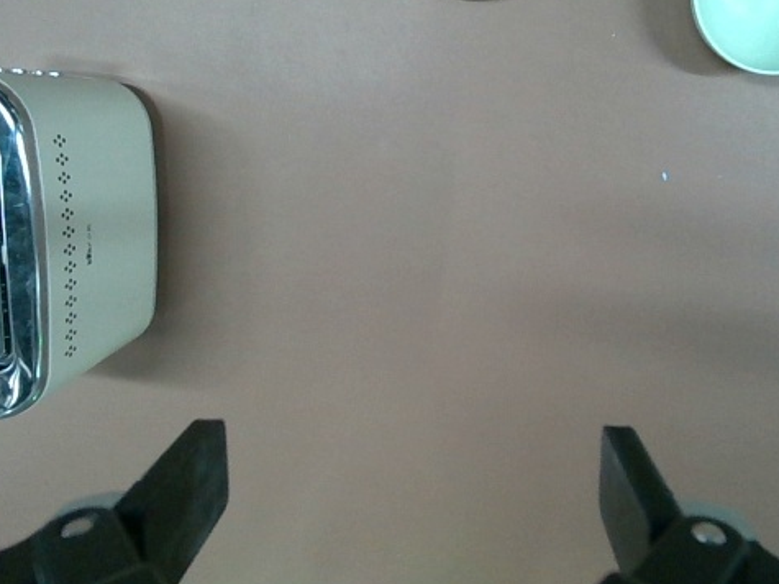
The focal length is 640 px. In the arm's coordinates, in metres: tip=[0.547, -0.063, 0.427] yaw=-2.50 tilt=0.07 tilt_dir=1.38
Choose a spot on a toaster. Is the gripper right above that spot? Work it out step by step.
Toaster: pixel (40, 156)
Spot straight below the gripper: (466, 225)
Error right in the image ≈ -0.283 m
Error up in the image ≈ 0.076 m
Image right, in the arm's axes = (cos(yaw), sin(yaw)) = (cos(-2.50), sin(-2.50)) = (-0.801, -0.598)
Image up, in the arm's axes = (-sin(yaw), cos(yaw)) = (0.598, -0.801)
Move = error right · image right + error up · image up = -0.283 · (-0.801, -0.598) + 0.076 · (0.598, -0.801) = (0.272, 0.108) m
New position = tip + move = (0.547, -0.063) + (0.272, 0.108) = (0.819, 0.045) m
Distance to move = √(0.272² + 0.108²) = 0.293 m
Lined up (within 0.02 m)? 0.293 ≥ 0.02, so no
